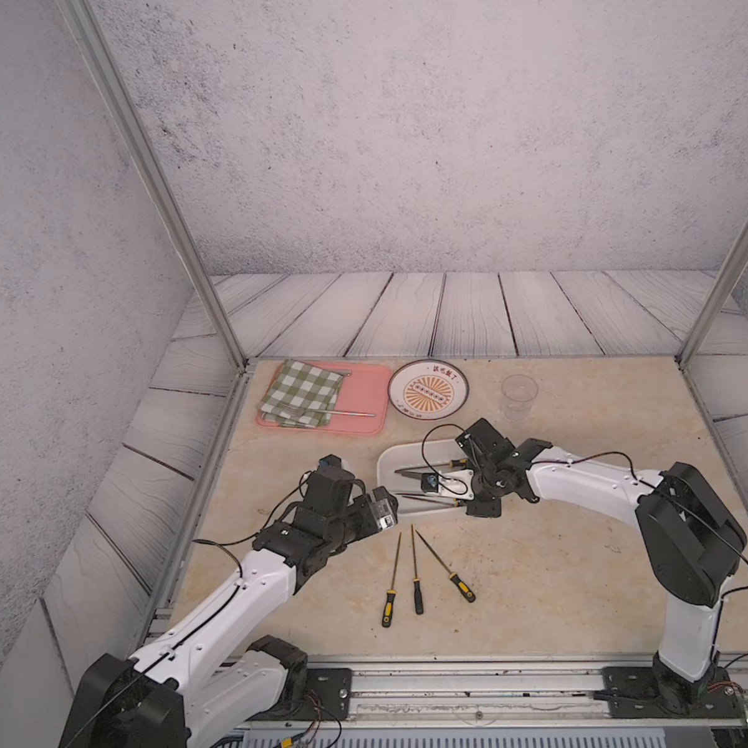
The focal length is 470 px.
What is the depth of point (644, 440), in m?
1.075
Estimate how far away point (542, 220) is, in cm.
98.2
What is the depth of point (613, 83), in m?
0.801
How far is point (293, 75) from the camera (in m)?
0.787
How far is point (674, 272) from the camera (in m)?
1.079
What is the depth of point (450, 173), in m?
0.916
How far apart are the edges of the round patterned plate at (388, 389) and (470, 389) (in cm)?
20.1
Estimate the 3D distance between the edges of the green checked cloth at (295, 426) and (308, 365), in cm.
17.1
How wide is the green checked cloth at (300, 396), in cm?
18.0
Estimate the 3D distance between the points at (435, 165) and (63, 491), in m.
0.821
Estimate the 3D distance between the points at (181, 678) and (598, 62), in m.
1.006
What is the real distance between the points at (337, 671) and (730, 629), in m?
0.673
